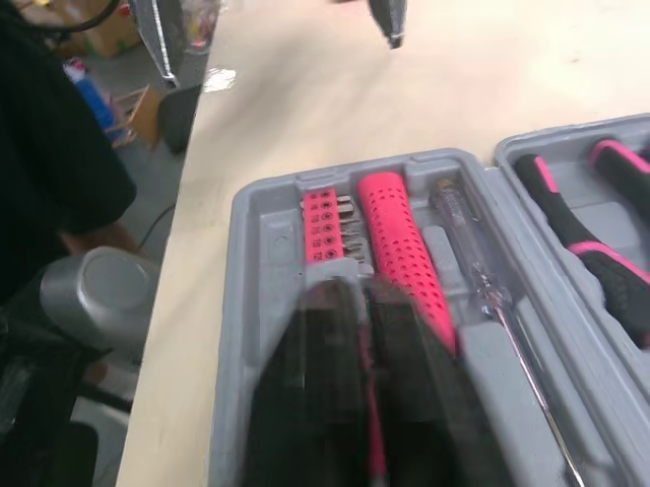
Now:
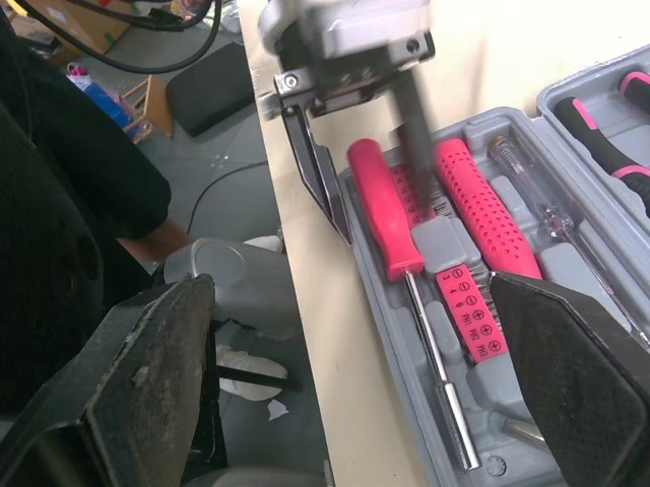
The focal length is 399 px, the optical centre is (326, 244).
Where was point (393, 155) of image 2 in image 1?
[316, 176]
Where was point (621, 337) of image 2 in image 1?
on the gripper
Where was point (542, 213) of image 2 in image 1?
[476, 280]
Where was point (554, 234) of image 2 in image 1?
[485, 310]
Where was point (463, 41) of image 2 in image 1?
[433, 84]
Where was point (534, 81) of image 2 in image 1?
[499, 136]
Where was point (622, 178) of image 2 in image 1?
[579, 254]
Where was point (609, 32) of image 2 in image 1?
[586, 105]
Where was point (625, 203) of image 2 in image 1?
[579, 286]
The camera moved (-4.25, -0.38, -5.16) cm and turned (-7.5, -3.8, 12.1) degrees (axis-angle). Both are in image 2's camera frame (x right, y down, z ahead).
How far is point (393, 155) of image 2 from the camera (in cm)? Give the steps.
Match in image 1: (316, 176)
Lens distortion: small
Without the rotation = (316, 176) rotated by (7.5, 3.8, -12.1) degrees = (322, 122)
Shift in x = 322 - 393 = -71 px
Pixels from centre = 322 - 326 = -4 px
Depth = (focal length * move right - pixels from centre * move ahead) / shift = (399 * (-4.25) - (-4) * (-5.16)) / (-71) = (-1695.75 - 20.64) / (-71) = -1716.39 / (-71) = 24.2 cm
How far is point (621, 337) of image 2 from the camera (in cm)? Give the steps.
Match in image 1: it moves with the camera, so can't triangulate
Depth ≈ 6.2 cm
